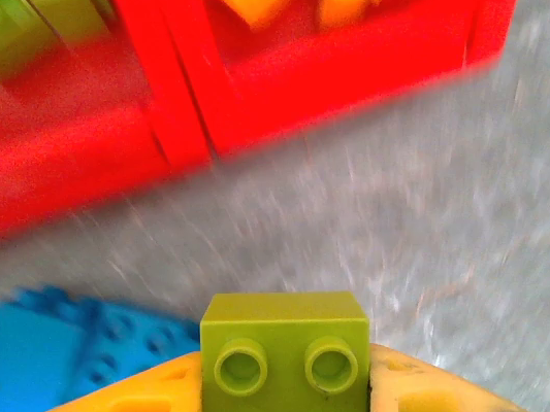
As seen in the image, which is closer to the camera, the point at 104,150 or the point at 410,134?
the point at 104,150

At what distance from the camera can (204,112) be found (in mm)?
134

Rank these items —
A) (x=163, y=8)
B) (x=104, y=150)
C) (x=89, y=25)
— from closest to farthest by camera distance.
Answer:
(x=163, y=8) < (x=104, y=150) < (x=89, y=25)

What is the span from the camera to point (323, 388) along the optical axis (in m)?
0.070

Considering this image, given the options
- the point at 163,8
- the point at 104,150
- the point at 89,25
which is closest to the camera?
the point at 163,8

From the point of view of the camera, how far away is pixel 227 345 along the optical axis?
7.1 centimetres

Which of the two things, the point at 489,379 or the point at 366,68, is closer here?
the point at 366,68

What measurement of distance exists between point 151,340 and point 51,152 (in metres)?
0.075

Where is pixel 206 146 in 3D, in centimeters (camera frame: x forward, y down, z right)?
(14.4, -2.1, -2.4)

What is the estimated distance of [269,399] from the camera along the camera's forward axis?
0.072 meters

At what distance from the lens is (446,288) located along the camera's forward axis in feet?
0.589

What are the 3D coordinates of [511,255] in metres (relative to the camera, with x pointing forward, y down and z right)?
(0.183, 0.023, 0.110)

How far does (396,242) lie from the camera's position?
0.592 feet

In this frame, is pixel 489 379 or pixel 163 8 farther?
pixel 489 379

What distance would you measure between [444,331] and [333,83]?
0.118 meters

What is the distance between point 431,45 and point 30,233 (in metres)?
0.176

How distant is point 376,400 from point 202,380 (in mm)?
31

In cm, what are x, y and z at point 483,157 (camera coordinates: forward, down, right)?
(18.8, -2.3, 9.8)

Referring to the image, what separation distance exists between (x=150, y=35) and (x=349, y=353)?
0.097m

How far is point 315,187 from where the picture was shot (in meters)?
0.181

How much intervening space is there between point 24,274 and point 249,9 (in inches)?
5.58

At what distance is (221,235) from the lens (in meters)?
0.176

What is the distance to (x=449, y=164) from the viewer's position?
7.33 inches
